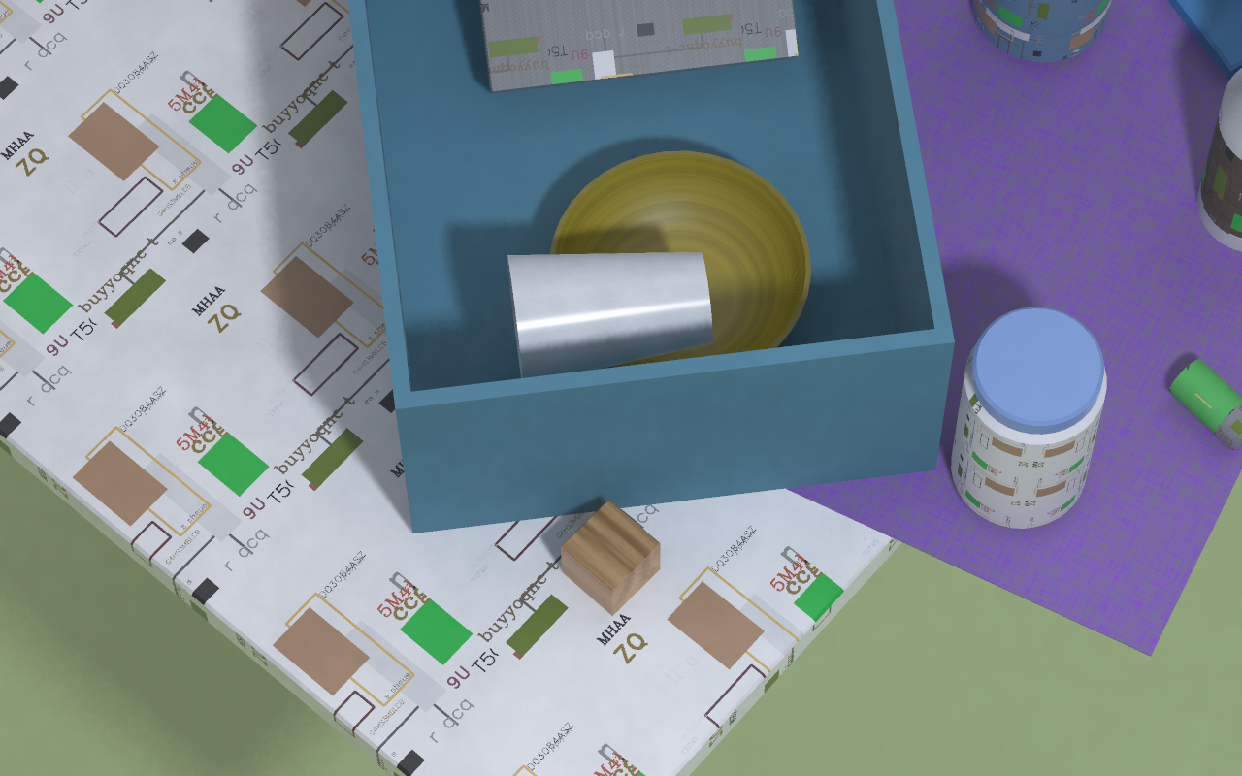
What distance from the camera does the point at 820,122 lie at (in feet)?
8.05

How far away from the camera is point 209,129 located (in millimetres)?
2460

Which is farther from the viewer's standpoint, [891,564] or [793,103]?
[891,564]

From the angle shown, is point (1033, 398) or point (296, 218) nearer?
point (1033, 398)

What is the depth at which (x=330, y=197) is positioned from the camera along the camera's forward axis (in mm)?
2440

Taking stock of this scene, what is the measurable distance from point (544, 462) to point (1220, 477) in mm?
391

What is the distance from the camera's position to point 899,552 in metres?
3.25

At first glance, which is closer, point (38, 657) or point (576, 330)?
point (576, 330)

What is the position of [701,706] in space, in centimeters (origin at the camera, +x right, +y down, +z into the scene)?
(4.5, 17.7, 230.5)

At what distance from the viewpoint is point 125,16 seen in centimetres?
249.3

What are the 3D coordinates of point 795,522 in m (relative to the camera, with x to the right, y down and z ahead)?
(0.099, 0.076, 2.351)

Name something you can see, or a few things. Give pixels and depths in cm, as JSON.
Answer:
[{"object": "cup", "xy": [606, 308], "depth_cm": 228.9}]

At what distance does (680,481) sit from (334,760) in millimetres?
923

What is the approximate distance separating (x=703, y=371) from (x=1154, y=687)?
1.10 meters

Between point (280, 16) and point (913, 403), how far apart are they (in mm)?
485

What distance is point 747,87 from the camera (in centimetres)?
246.5

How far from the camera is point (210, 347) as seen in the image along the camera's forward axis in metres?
2.40

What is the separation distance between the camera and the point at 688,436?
2276 mm
